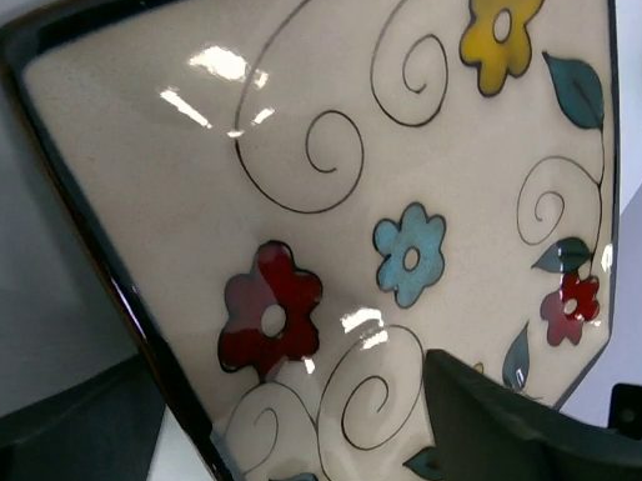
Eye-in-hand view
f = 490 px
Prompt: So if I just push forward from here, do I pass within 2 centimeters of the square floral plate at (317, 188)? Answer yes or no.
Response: no

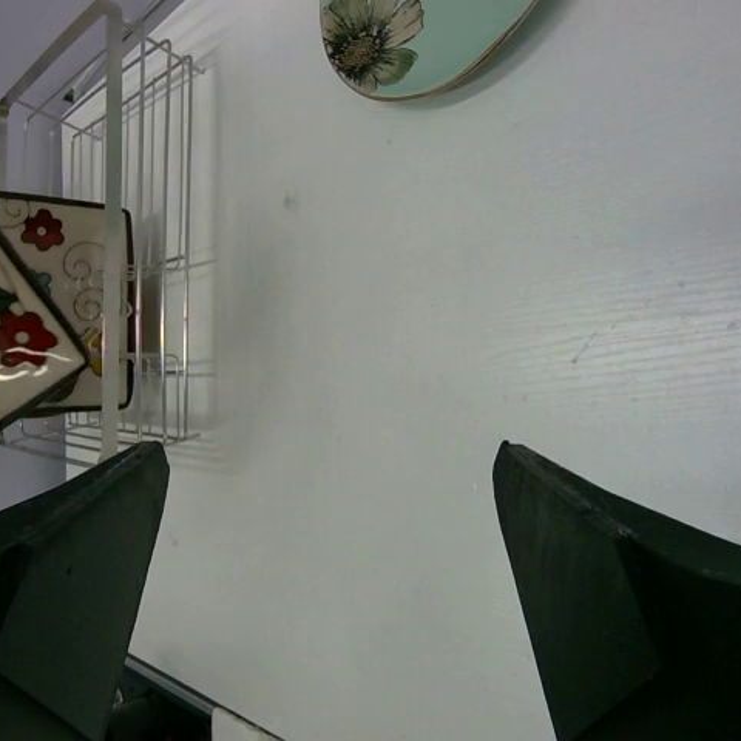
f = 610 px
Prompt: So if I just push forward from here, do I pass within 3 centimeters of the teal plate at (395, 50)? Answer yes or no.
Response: no

